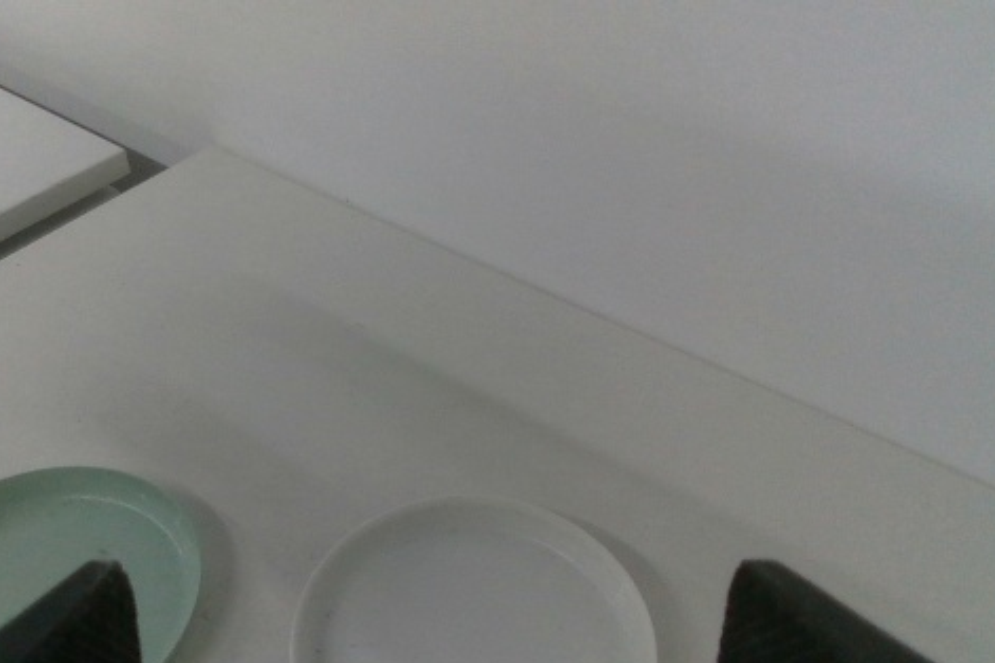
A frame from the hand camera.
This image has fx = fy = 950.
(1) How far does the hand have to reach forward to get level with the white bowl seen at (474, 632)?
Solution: ~34.5 cm.
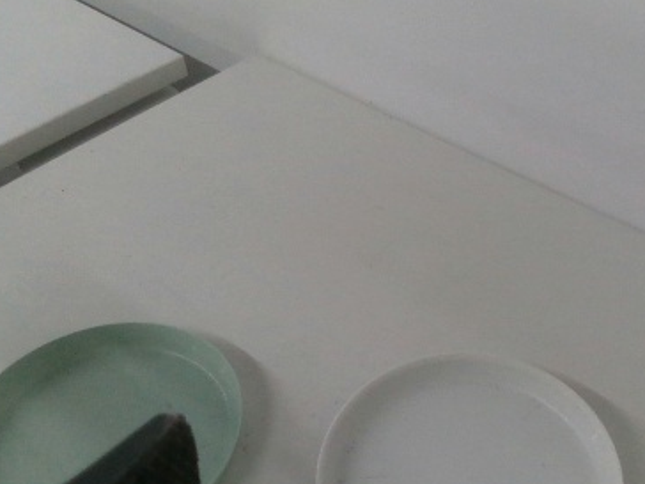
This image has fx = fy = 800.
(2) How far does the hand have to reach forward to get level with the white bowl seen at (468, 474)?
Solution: ~34.1 cm.
